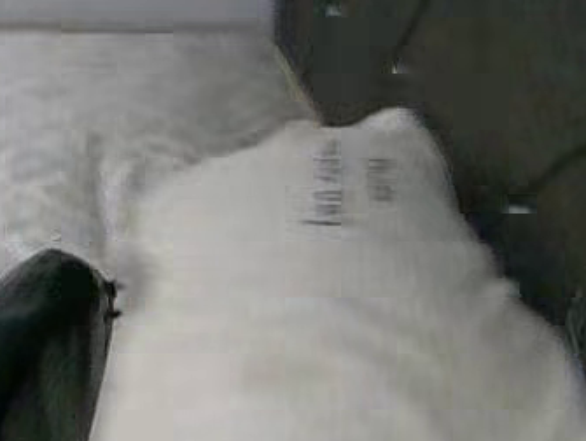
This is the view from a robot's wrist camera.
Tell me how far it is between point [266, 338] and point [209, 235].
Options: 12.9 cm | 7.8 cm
12.9 cm

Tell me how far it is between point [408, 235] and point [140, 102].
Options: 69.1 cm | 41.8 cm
69.1 cm

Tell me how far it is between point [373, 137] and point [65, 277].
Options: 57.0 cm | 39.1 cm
57.0 cm

